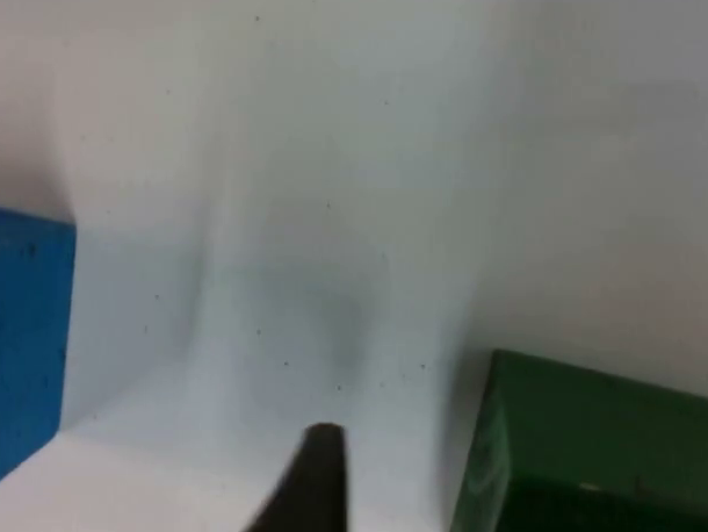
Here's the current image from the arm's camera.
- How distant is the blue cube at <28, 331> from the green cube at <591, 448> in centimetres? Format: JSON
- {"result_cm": 10.5}
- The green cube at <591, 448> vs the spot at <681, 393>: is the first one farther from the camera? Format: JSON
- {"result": false}
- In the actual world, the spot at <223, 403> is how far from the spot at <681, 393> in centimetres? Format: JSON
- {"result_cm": 9.2}
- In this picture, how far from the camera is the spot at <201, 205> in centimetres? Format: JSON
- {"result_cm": 14.3}
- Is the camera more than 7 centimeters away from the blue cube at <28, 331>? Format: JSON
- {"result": true}
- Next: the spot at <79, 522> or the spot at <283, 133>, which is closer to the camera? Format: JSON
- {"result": "spot at <283, 133>"}
